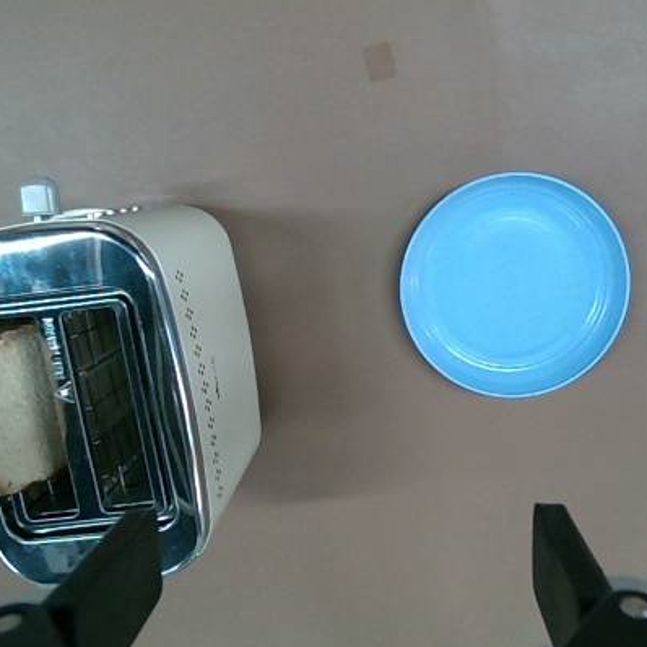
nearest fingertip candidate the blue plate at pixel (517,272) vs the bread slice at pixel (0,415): the bread slice
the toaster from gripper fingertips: 10.8 in
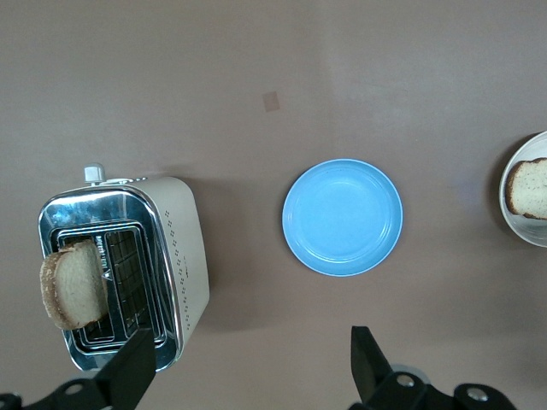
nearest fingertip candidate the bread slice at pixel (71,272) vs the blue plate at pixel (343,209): the bread slice
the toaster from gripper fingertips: 10.8 in
